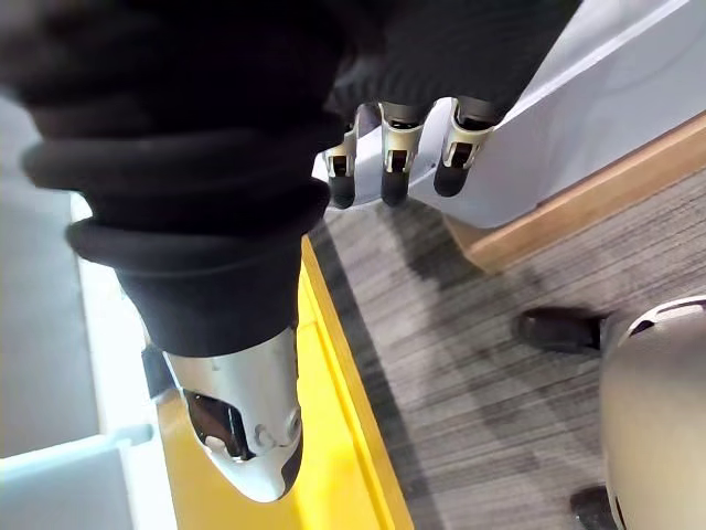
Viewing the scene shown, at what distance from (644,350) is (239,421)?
204mm

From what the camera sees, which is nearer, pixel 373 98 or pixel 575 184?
pixel 373 98

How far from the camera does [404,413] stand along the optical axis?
64.9cm

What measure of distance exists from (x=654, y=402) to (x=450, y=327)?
0.484 meters

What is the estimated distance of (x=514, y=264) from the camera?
579 millimetres

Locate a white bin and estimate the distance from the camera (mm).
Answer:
(618, 101), 237 mm

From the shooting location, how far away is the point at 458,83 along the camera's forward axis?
8.0cm

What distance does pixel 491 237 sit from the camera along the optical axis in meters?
0.441

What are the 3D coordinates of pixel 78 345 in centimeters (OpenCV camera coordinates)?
(-71.7, 18.6, 89.6)

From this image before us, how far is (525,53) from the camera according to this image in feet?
0.237

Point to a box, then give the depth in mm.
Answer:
(585, 198), 414 mm

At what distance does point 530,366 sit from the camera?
0.553 m

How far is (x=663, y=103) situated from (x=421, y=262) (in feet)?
1.404

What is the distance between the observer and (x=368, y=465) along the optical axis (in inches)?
19.23

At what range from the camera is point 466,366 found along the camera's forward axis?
23.72 inches

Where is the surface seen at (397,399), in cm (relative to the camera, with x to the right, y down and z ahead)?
(10.3, 24.2, 65.9)

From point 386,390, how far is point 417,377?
0.236 ft

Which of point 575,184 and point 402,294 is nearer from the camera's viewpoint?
point 575,184

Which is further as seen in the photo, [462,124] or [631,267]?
[631,267]
